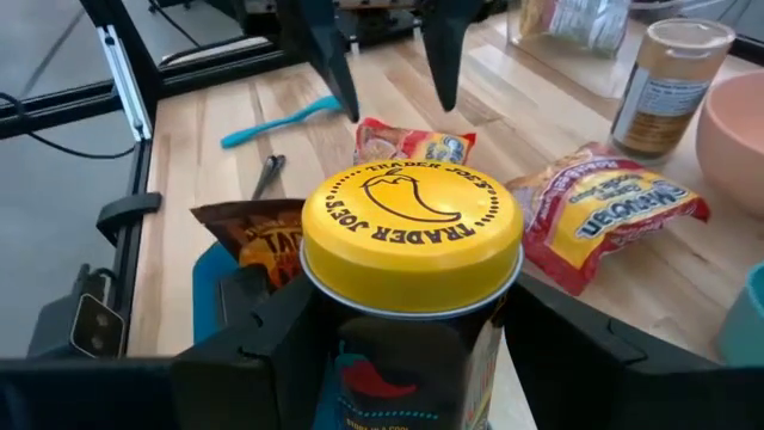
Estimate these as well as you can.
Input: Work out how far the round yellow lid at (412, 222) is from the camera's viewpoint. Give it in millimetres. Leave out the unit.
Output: 77
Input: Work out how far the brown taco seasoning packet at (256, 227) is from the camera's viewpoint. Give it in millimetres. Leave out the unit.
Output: 208
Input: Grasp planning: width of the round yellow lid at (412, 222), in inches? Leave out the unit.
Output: 1.7
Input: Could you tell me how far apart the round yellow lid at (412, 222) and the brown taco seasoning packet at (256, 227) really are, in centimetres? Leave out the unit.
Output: 15.1
